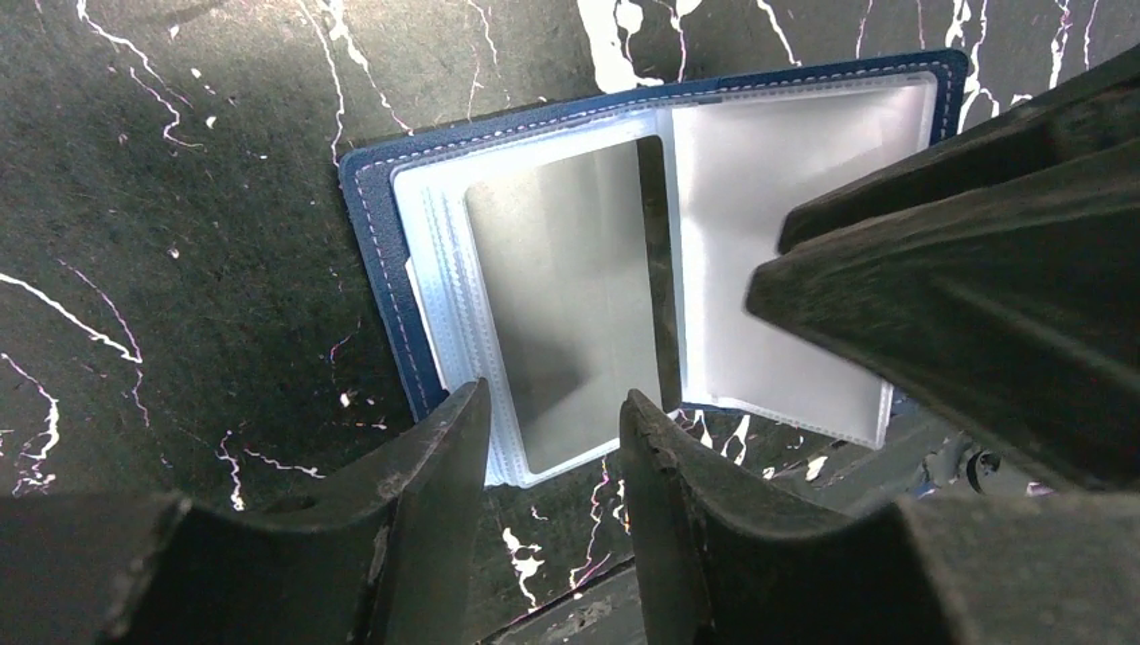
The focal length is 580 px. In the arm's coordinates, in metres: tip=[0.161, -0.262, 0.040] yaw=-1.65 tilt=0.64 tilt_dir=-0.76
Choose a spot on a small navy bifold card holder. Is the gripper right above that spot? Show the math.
Small navy bifold card holder: pixel (567, 225)
Going straight down, the gripper lands at: (534, 380)
Error right in the image ≈ 0.010 m
Error up in the image ≈ 0.042 m
Image right, in the arm's axes = (cos(yaw), sin(yaw)) = (cos(-1.65), sin(-1.65)) = (-0.079, -0.997)
Image up, in the arm's axes = (-sin(yaw), cos(yaw)) = (0.997, -0.079)
Move = error right × image right + error up × image up = 0.010 × (-0.079, -0.997) + 0.042 × (0.997, -0.079) = (0.041, -0.013) m
Target = tip + move = (0.161, -0.262) + (0.041, -0.013) = (0.202, -0.275) m
Distance to move = √(0.041² + (-0.013)²) = 0.043 m
Lined up (within 0.02 m)? 0.043 ≥ 0.02, so no
